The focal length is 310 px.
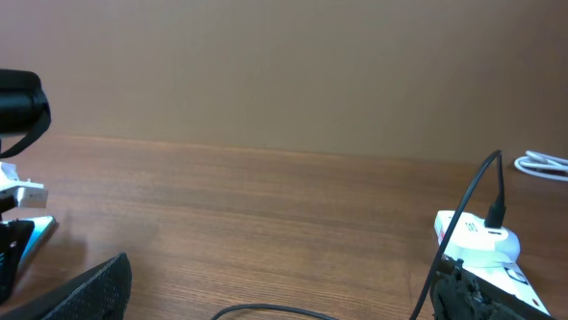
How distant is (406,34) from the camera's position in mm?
517

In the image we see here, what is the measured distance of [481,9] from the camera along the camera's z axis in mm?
486

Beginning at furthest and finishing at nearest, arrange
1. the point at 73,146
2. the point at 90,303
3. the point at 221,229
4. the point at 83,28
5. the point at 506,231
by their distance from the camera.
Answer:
the point at 73,146, the point at 83,28, the point at 221,229, the point at 506,231, the point at 90,303

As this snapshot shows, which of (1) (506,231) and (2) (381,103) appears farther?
(2) (381,103)

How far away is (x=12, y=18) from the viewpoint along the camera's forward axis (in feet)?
2.043

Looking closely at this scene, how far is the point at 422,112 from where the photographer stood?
0.569 meters

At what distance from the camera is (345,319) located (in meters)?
0.292

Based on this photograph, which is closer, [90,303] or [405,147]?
[90,303]

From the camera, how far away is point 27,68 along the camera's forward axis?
2.192 ft

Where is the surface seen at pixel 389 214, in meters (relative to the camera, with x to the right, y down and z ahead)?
(0.150, 0.077, 0.445)

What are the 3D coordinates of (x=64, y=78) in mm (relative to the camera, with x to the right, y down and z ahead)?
(-471, -175, 662)

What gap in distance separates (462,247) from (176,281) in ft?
0.972

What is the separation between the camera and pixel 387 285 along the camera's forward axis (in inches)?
12.96

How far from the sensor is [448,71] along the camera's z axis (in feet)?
1.748

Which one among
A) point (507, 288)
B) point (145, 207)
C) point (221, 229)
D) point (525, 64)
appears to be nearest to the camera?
point (507, 288)

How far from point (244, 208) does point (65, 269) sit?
0.221 meters

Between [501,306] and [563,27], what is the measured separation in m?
0.613

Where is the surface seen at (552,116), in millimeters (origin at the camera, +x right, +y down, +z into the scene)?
(463, -76, 536)

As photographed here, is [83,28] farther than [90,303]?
Yes

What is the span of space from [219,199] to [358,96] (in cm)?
31.0

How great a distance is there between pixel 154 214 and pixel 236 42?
33.2cm

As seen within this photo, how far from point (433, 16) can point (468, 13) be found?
51 millimetres

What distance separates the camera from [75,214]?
1.435ft
